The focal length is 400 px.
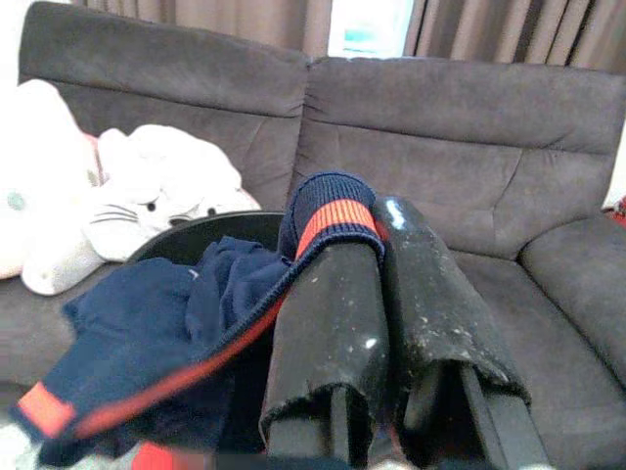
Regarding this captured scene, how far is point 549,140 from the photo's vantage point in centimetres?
102.9

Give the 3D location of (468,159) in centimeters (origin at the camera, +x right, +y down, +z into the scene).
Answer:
(41.0, -18.9, 104.2)

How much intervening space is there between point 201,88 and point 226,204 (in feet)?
1.392

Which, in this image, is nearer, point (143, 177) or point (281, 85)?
point (143, 177)

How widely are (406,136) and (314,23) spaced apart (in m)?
0.444

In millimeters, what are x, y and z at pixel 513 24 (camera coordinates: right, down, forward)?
(542, -557, 1065)

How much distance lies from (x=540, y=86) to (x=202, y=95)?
0.883 m

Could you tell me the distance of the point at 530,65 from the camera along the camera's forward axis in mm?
1040

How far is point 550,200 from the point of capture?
1.020 m

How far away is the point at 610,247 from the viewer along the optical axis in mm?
908

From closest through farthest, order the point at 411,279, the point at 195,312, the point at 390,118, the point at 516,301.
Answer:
the point at 411,279
the point at 195,312
the point at 516,301
the point at 390,118

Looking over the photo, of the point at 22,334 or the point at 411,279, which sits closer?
the point at 411,279

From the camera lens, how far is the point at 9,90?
825mm

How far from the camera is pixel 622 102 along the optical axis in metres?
1.010

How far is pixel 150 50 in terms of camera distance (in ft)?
3.426

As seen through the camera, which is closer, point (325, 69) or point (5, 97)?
point (5, 97)

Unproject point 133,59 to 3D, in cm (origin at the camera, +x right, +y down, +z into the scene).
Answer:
(-47.7, -45.5, 104.6)

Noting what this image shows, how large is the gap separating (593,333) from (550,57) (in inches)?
30.94

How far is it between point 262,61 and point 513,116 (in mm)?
676

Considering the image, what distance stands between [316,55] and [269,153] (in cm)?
35.4

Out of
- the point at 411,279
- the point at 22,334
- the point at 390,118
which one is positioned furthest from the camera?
the point at 390,118

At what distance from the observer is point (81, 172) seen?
835mm

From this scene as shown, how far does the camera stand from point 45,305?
2.391 ft
